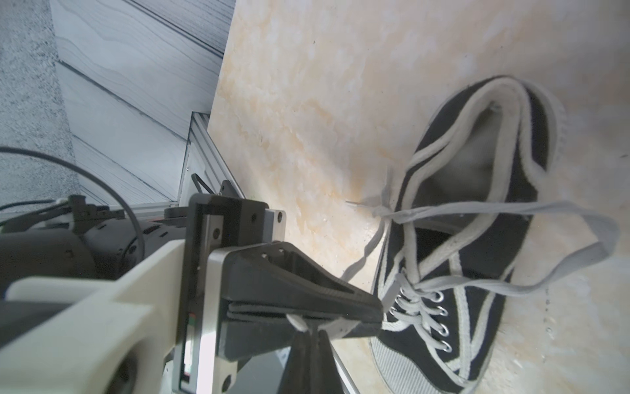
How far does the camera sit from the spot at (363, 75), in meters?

The distance from the camera to the spot at (363, 75) is 0.227 m.

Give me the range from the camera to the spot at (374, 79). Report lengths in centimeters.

The distance from the camera to the spot at (374, 79) is 21.9 cm.

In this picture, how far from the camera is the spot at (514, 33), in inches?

The depth of the spot at (514, 33) is 5.9 in.

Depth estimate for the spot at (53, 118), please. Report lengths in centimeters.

Measured from the camera, the spot at (53, 118) is 40.9 cm away.

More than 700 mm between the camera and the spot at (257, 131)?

nope

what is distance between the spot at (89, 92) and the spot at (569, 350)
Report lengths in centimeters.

Between the spot at (89, 92) and the spot at (569, 350), the distance is 71.6 cm.

